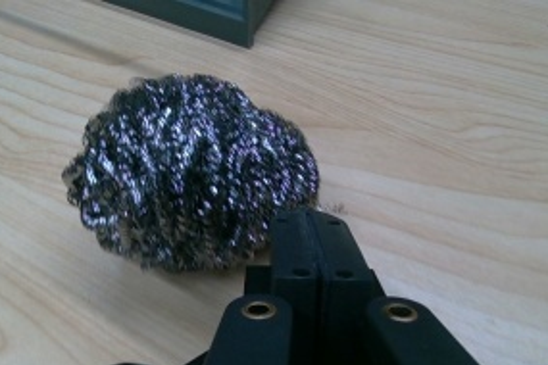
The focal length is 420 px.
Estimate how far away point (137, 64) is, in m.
0.193
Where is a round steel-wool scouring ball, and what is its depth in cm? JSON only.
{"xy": [195, 162], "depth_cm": 10.3}
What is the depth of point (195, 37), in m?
0.206
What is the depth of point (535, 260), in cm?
13.7
